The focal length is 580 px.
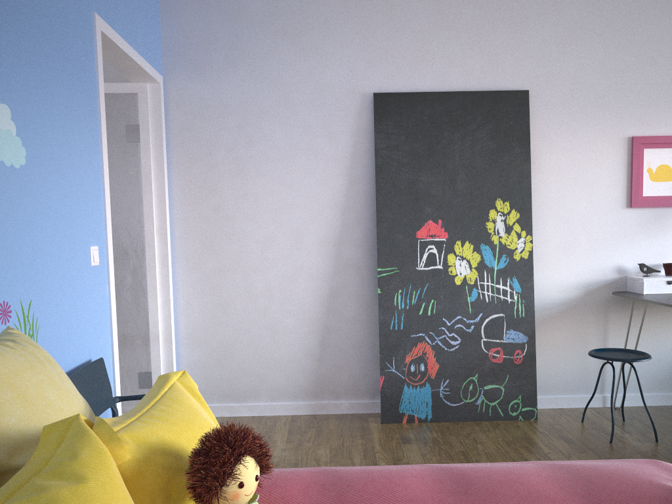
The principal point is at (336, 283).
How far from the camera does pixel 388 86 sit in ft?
11.8

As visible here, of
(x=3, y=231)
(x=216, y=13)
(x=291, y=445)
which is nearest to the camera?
(x=3, y=231)

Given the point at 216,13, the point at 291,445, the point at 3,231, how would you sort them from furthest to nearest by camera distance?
1. the point at 216,13
2. the point at 291,445
3. the point at 3,231

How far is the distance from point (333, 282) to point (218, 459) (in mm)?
2595

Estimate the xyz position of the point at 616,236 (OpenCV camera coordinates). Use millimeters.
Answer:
(1780, -301, 3687)

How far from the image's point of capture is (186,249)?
12.0 ft

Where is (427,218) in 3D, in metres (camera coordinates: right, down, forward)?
(0.56, -0.40, 3.55)

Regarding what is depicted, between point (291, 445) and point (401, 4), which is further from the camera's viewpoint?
point (401, 4)

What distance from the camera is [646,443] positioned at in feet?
10.3

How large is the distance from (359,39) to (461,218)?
1.26m

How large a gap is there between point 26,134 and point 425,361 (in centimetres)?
245

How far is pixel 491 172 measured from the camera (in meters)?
3.56

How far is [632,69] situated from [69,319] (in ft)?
11.5

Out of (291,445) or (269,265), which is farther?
(269,265)

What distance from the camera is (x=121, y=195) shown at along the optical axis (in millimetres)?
3496

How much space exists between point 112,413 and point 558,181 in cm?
289

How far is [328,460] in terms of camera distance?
298 cm

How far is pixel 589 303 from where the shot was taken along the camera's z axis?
12.2 feet

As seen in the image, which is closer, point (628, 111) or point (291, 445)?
point (291, 445)

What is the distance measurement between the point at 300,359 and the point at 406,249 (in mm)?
978

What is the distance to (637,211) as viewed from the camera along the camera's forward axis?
12.1 feet

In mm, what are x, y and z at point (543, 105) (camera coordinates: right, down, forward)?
(1286, -1109, 3608)

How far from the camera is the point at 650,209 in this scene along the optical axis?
3.68 m
